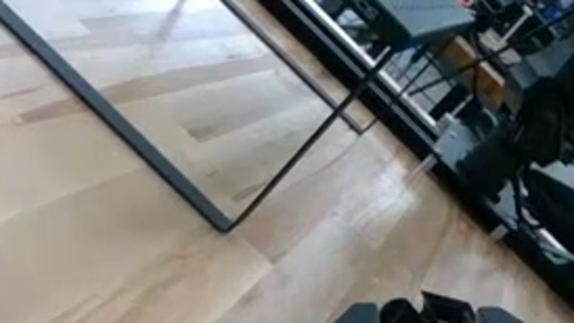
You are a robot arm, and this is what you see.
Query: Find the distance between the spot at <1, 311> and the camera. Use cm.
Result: 27.5cm
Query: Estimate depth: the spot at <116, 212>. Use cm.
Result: 36.2cm
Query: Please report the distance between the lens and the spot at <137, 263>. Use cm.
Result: 34.3cm
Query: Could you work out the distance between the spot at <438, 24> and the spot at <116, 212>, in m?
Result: 0.222m
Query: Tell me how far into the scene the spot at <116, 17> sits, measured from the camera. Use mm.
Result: 535mm
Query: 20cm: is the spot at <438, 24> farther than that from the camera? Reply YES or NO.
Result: YES
